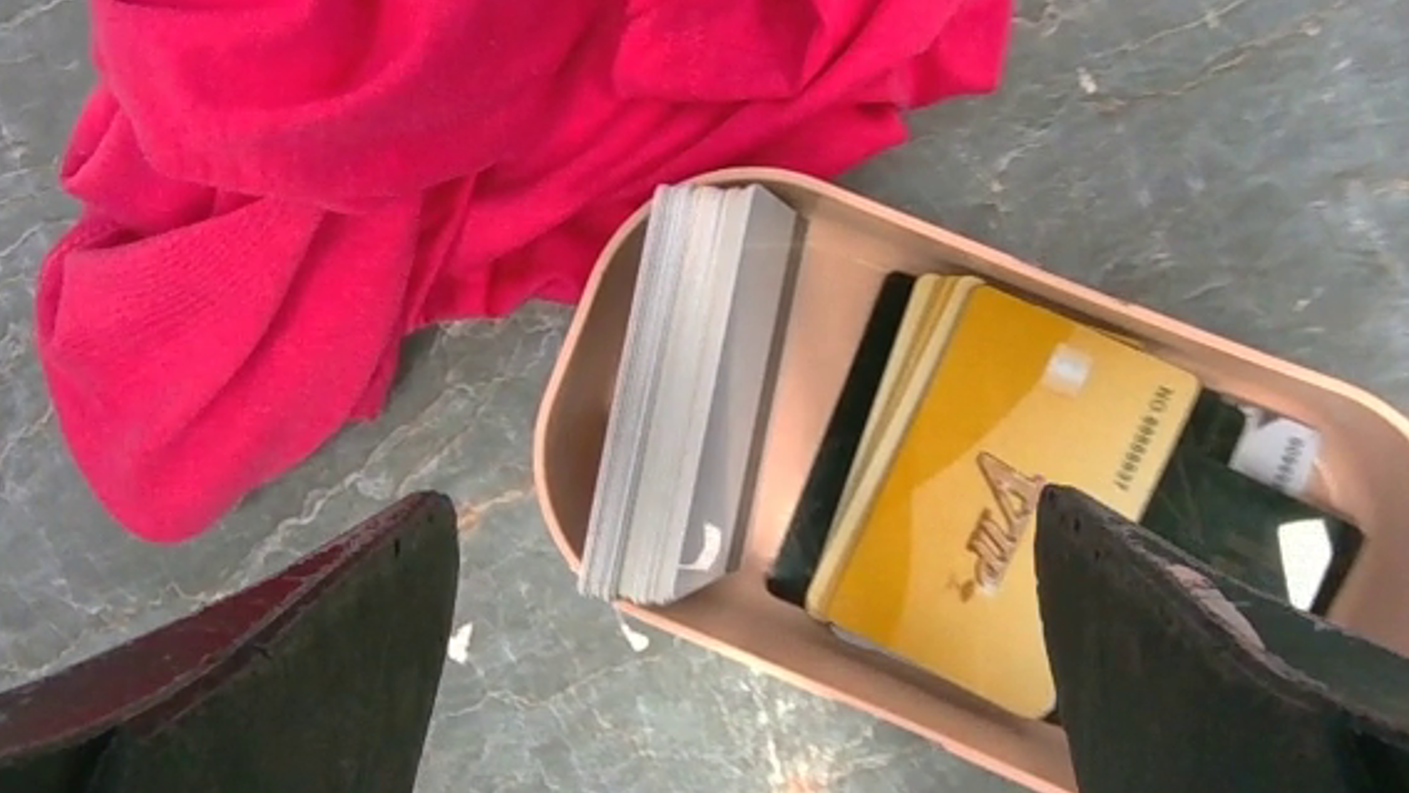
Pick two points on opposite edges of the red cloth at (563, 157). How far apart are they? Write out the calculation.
Physical size ≈ 17.4 cm
Edges: (65, 157), (863, 157)
Apparent size = 863 − 65 = 798 px
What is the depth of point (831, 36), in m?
0.229
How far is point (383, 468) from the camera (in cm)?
28.5
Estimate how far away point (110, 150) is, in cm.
21.5
